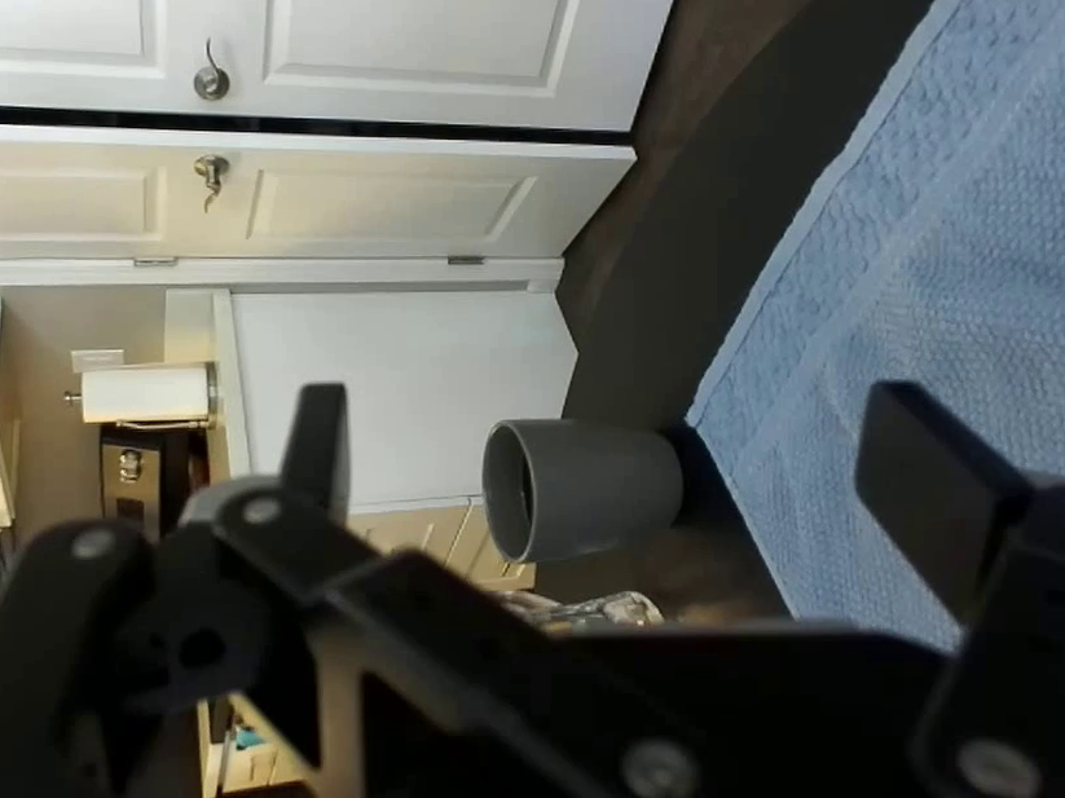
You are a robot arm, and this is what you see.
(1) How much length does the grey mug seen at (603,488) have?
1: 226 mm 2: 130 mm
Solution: 2
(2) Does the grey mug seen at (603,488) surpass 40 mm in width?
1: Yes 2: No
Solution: 1
